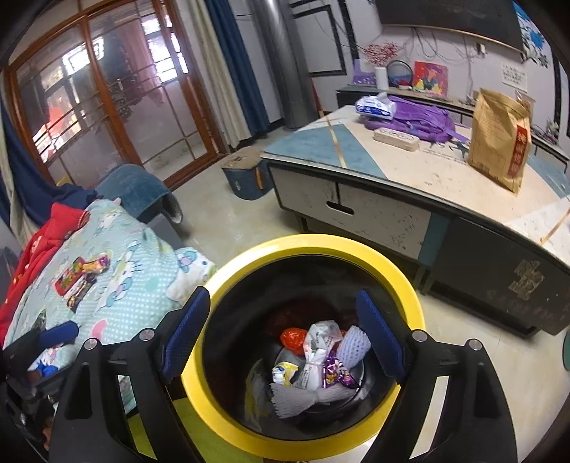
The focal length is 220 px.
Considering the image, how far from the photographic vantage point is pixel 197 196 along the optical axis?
162.5 centimetres

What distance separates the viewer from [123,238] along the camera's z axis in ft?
1.050

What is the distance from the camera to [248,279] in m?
0.304

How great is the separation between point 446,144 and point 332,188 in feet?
1.537

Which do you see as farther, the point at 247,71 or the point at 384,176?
the point at 247,71

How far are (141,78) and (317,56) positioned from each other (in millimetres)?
1724

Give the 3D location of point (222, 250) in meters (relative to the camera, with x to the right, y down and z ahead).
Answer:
(-0.317, 0.087, 1.108)

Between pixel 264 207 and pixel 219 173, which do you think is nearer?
pixel 264 207

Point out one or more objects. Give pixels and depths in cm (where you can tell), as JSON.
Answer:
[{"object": "blue storage box", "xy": [246, 175], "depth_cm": 123.3}, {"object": "yellow-rimmed black trash bin", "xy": [314, 249], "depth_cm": 28.9}, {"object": "low table", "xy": [392, 199], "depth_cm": 51.7}, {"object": "purple wrapper", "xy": [335, 370], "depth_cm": 30.5}, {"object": "brown paper bag", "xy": [499, 139]}, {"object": "blanket-covered bed", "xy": [135, 281], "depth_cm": 22.6}]

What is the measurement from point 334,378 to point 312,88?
2437 millimetres

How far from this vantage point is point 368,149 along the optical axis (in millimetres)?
626

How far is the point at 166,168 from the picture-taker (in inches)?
73.20

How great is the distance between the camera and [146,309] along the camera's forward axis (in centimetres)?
20.3

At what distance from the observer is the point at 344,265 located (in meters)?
0.279

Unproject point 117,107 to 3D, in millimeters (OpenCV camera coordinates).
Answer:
(-1440, -1096, 1234)

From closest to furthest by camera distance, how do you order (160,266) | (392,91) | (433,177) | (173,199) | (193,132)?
(160,266) → (433,177) → (173,199) → (392,91) → (193,132)

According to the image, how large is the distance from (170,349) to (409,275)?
0.799 m

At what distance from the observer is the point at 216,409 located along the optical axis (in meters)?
0.162
